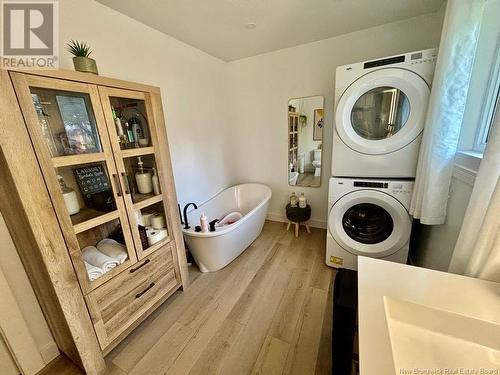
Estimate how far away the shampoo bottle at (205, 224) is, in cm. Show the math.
Edge pixels: (203, 213), (205, 232)
Actual span ≈ 18.0 cm
Apparent span = √((205 - 203)² + (232 - 213)²) = 19 px
Focal length ≈ 200 px
Distance from the camera = focal length · actual span / apparent span = 200 · 18.0 / 19 = 189.5 cm
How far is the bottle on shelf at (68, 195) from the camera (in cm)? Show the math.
Edge pixels: (60, 174), (71, 215)
Actual span ≈ 24.5 cm
Apparent span = √((71 - 60)² + (215 - 174)²) = 42 px
Distance from the camera = focal length · actual span / apparent span = 200 · 24.5 / 42 = 116.7 cm
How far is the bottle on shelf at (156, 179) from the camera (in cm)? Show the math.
Edge pixels: (153, 167), (157, 195)
Actual span ≈ 21.5 cm
Apparent span = √((157 - 153)² + (195 - 167)²) = 28 px
Distance from the camera = focal length · actual span / apparent span = 200 · 21.5 / 28 = 153.6 cm
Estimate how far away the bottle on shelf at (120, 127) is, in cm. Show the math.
Edge pixels: (114, 107), (125, 148)
Actual span ≈ 28.5 cm
Apparent span = √((125 - 114)² + (148 - 107)²) = 42 px
Distance from the camera = focal length · actual span / apparent span = 200 · 28.5 / 42 = 135.7 cm
